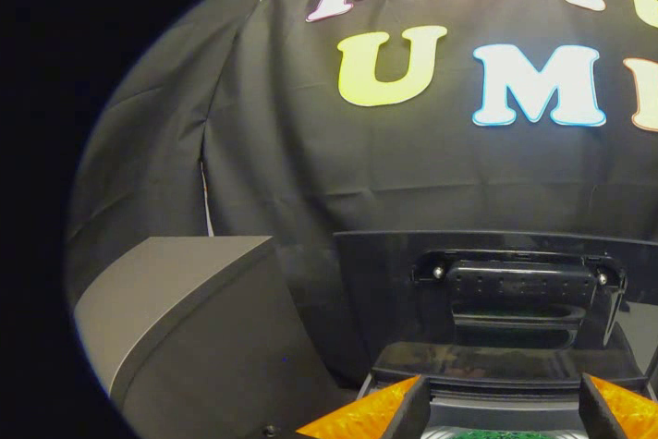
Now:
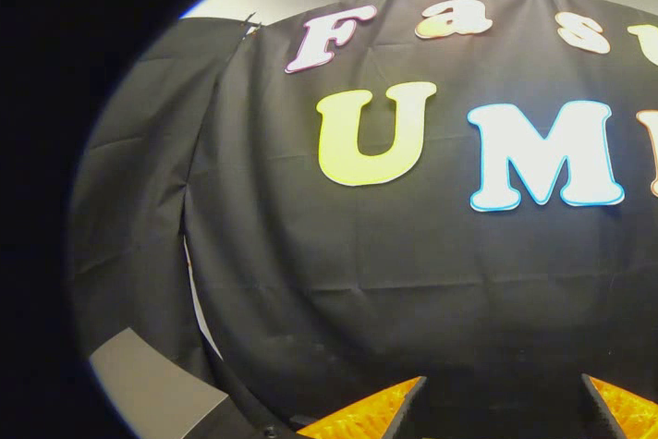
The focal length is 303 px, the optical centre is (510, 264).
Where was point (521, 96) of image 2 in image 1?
[521, 39]
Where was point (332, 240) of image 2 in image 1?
[347, 153]
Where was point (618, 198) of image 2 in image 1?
[600, 121]
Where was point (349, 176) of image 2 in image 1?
[366, 99]
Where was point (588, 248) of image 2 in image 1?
[572, 162]
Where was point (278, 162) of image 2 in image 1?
[300, 90]
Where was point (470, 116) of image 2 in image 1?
[476, 53]
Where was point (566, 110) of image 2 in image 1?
[560, 51]
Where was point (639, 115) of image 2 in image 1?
[626, 60]
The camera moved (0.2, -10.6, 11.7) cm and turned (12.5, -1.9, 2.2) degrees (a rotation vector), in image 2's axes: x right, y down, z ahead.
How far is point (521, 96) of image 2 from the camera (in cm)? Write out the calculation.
Same point in image 1: (521, 39)
Lens distortion: too large to triangulate
Depth: about 63.9 cm
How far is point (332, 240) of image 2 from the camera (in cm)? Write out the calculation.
Same point in image 1: (347, 153)
Lens distortion: too large to triangulate
Depth: about 64.9 cm
